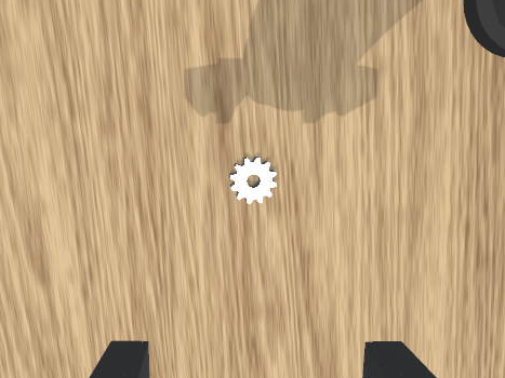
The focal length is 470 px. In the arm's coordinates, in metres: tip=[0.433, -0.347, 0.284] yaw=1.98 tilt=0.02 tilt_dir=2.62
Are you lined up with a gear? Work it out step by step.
Gear: pixel (256, 188)
Going straight down, the gripper lands at: (220, 193)
Offset right in the image: about 0.028 m
Offset up in the image: about 0.006 m
Image right, in the arm's axes = (cos(yaw), sin(yaw)) = (cos(1.98), sin(1.98)) = (-0.398, 0.917)
Image up, in the arm's axes = (-sin(yaw), cos(yaw)) = (-0.917, -0.398)
Move = offset right * image right + offset up * image up = 0.028 * (-0.398, 0.917) + 0.006 * (-0.917, -0.398) = (-0.017, 0.023) m
Target = tip + move = (0.433, -0.347) + (-0.017, 0.023) = (0.416, -0.324) m
Length of the move = sqrt((-0.017)^2 + 0.023^2) = 0.029 m
Lined up (within 0.02 m)? 0.029 >= 0.02, so no
